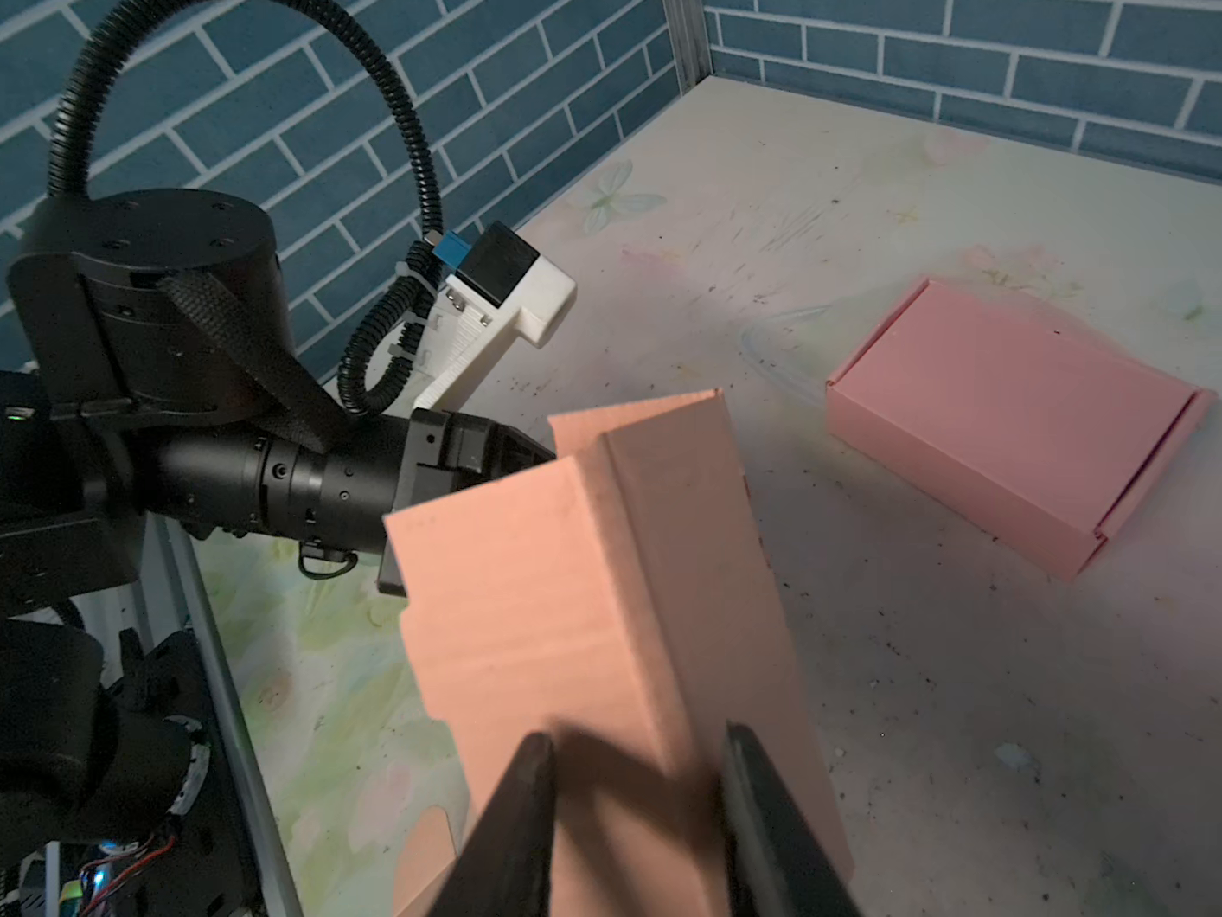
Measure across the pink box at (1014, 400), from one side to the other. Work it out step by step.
True span: about 11.4 cm
Edge pixels: (948, 504), (1061, 328)
Span in pixels = sqrt((1061 - 948)^2 + (504 - 328)^2) = 209 px
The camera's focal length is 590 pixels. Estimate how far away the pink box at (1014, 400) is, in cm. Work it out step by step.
Depth = focal length * true span / span in pixels = 590 * 11.4 / 209 = 32.2 cm
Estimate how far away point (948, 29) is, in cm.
51.9
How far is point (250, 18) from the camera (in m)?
0.47
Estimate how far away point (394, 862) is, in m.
0.31
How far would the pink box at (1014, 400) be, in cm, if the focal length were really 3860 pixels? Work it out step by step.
Depth = focal length * true span / span in pixels = 3860 * 11.4 / 209 = 210.5 cm
